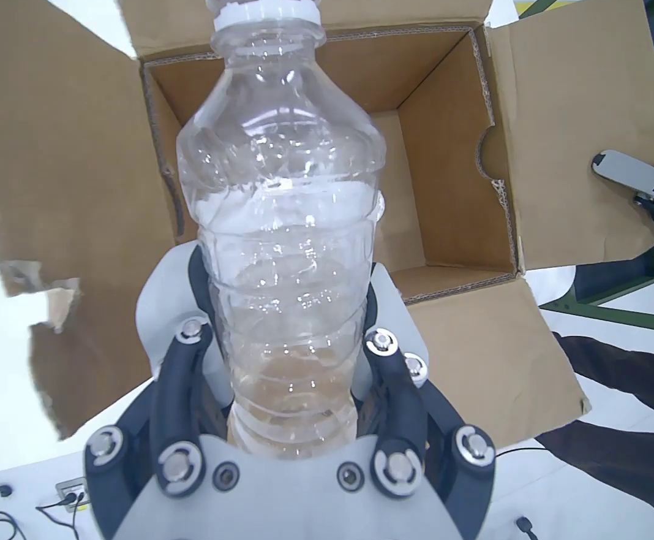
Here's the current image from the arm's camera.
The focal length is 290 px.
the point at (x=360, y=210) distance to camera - 0.088 m
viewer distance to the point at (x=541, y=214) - 0.275 m
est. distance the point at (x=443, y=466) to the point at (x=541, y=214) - 0.279 m
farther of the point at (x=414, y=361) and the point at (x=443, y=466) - The point at (x=414, y=361)
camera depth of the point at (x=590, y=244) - 0.277 m
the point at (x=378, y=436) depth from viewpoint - 0.065 m
